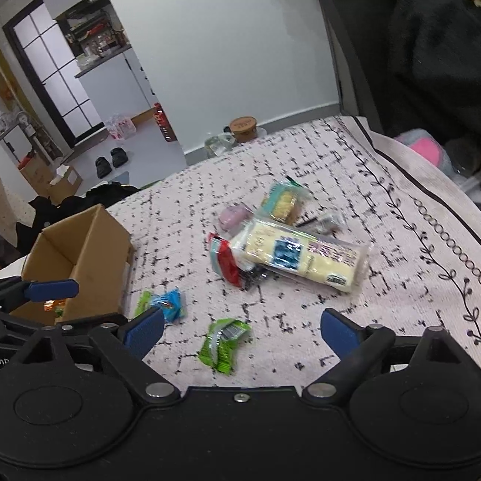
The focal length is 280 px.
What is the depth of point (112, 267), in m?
0.343
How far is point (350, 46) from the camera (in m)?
0.295
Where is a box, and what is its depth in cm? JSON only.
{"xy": [86, 248], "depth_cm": 30.9}
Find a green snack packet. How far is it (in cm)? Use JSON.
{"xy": [216, 353], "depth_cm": 24.4}
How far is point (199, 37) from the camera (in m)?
1.016
